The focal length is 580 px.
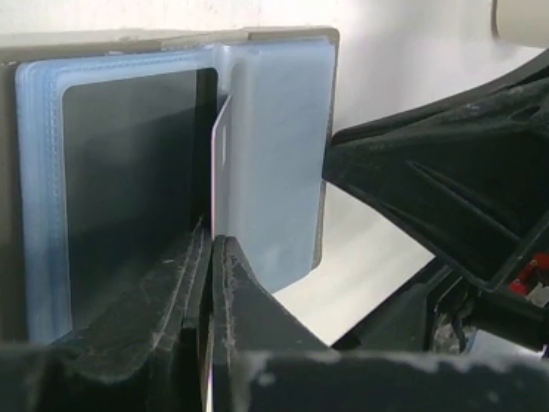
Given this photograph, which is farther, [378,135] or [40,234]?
[378,135]

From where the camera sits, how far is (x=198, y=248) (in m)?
0.128

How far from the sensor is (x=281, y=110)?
196 millimetres

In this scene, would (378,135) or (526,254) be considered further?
(378,135)

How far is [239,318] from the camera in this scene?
9.0 centimetres

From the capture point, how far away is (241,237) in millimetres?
197

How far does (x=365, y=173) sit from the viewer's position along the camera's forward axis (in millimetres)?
228

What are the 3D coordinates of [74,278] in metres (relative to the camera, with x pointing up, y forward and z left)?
(-0.018, 0.144, 0.051)

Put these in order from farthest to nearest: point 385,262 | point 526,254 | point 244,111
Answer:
point 385,262, point 526,254, point 244,111

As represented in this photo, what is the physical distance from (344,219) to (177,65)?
0.481 feet

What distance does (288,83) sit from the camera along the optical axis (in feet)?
0.640

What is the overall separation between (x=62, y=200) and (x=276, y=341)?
0.076 m

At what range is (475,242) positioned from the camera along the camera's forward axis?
0.725 ft

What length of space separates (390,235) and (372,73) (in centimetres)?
10.6

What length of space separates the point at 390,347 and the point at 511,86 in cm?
21.4

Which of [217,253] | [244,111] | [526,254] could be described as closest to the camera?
[217,253]

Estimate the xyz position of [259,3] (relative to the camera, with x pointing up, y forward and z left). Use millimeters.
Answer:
(66, 186, 5)

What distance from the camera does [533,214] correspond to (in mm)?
207

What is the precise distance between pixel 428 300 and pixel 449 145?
0.230 meters

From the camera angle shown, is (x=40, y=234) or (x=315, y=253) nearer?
(x=40, y=234)

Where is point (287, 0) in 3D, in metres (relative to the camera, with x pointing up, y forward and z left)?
(0.071, 0.198, -0.004)

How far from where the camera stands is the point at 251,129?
186 mm
